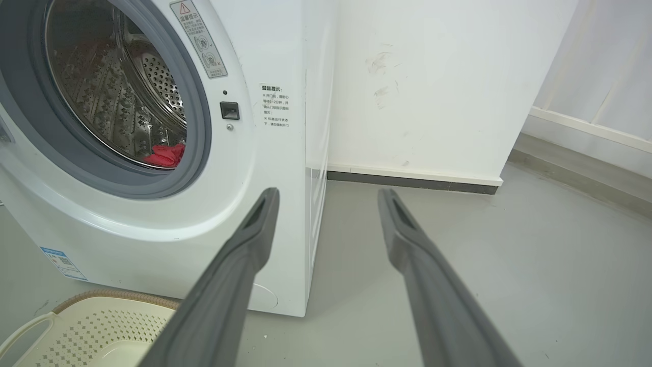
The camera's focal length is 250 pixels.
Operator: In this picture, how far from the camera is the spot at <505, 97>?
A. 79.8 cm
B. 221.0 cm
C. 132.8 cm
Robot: A. 79.8 cm
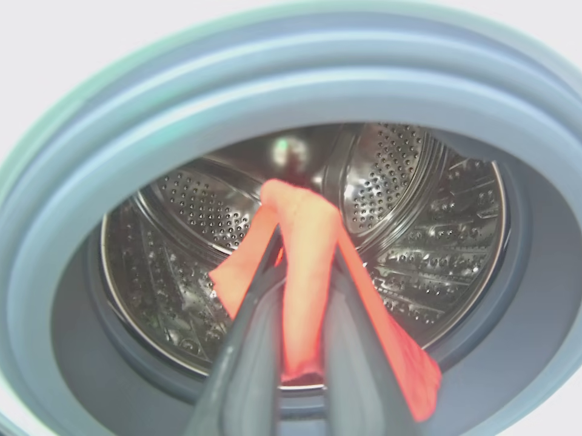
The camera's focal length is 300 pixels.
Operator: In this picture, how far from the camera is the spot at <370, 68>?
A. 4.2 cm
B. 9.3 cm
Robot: B. 9.3 cm
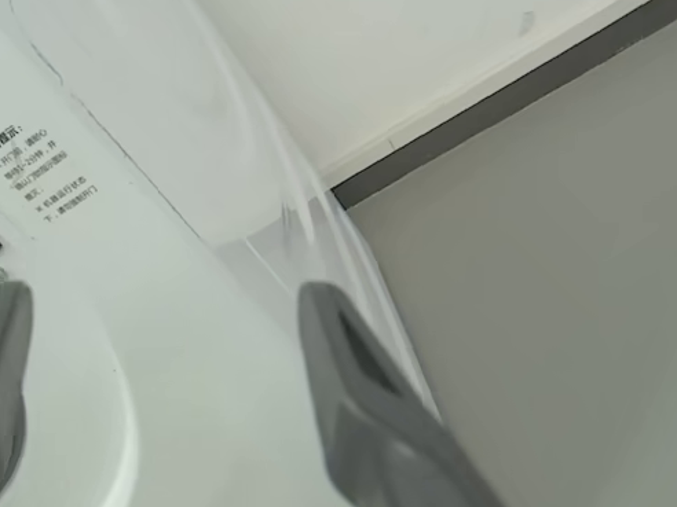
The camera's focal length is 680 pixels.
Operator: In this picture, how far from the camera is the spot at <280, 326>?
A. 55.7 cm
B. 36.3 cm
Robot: B. 36.3 cm
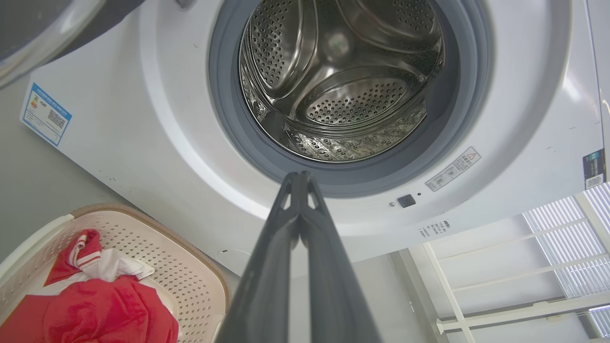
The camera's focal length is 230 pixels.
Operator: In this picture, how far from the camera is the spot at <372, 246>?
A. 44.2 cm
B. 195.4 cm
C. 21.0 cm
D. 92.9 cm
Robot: A. 44.2 cm
